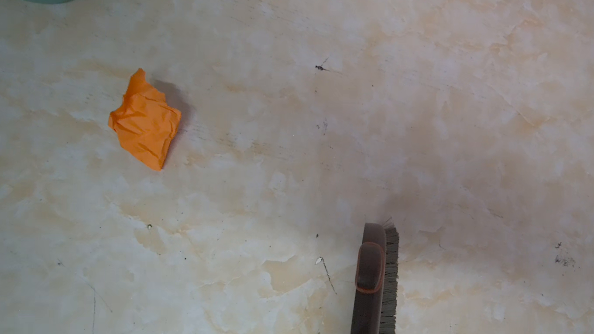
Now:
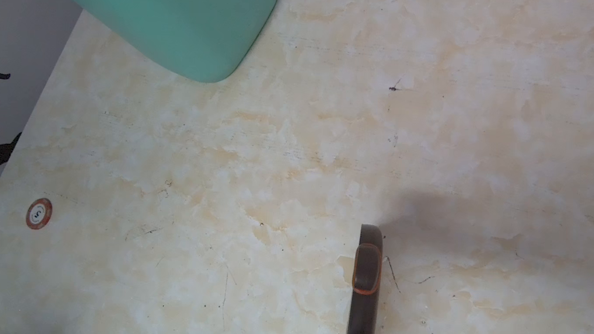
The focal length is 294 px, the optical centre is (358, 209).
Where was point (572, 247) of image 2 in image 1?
[480, 237]
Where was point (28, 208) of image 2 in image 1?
out of view
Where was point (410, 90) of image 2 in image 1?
[339, 73]
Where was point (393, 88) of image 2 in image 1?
[320, 67]
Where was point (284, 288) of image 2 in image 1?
[191, 307]
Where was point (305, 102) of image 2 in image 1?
[206, 65]
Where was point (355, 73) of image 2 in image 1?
[273, 40]
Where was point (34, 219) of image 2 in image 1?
out of view
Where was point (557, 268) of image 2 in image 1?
[470, 256]
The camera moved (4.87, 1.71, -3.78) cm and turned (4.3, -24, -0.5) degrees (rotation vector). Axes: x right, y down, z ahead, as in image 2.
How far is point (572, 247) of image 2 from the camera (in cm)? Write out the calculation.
Same point in image 1: (480, 237)
Lens distortion: small
With the camera's turn undone = (480, 237) rotated by (-4.3, 24, 0.5) degrees = (671, 276)
Shift in x = 671 − 572 = 99 px
Pixels from centre = 671 − 358 = 313 px
Depth = (focal length × move right − pixels from centre × move ahead) ÷ shift = (294 × 4.87 − 313 × (-3.78)) ÷ 99 = (1431.78 − (-1183.14)) ÷ 99 = 2614.92 ÷ 99 = 26.4 cm
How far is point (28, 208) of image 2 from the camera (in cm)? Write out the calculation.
Same point in image 1: out of view, so can't triangulate
Depth ≈ 40.9 cm
